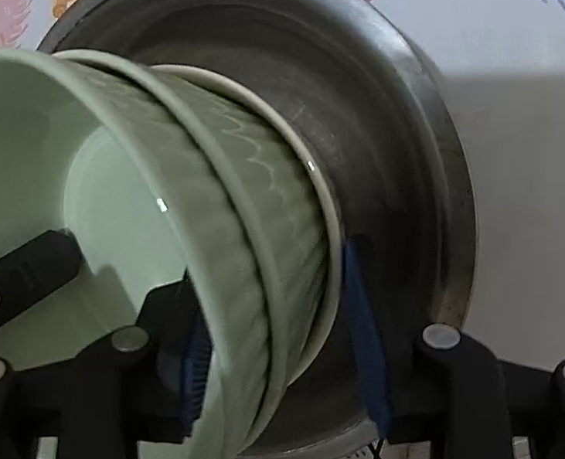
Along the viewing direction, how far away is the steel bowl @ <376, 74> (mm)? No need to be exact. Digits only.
124
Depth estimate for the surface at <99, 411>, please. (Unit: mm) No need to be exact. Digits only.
65
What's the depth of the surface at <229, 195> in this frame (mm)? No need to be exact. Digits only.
94
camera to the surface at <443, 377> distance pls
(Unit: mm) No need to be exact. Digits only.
76
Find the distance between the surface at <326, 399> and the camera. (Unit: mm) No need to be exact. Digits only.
160
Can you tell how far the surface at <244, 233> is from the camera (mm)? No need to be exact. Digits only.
93
